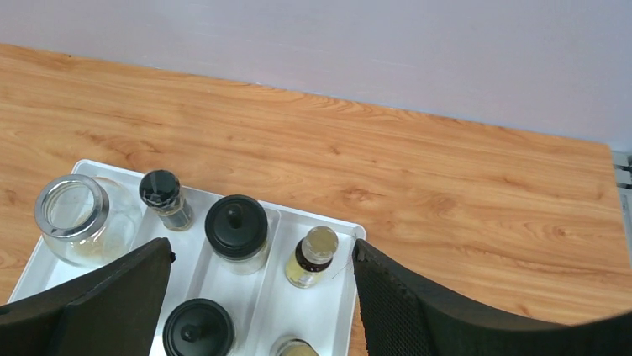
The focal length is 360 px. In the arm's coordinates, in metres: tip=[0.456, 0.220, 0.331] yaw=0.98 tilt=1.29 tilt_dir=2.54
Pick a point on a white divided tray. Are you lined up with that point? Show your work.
White divided tray: pixel (274, 309)
Spot straight below the gripper: (264, 322)
Error right in the image ≈ 0.012 m
Error up in the image ≈ 0.015 m
Image right, in the arm's axes = (cos(yaw), sin(yaw)) = (cos(0.98), sin(0.98)) = (0.557, 0.830)
Image up, in the arm's axes = (-sin(yaw), cos(yaw)) = (-0.830, 0.557)
Move = error right × image right + error up × image up = 0.012 × (0.557, 0.830) + 0.015 × (-0.830, 0.557) = (-0.006, 0.018) m
New position = tip + move = (0.456, 0.220) + (-0.006, 0.018) = (0.450, 0.238) m
Length of the move = √((-0.006)² + 0.018²) = 0.019 m
Lined up (within 0.02 m)? 0.019 < 0.02, so yes
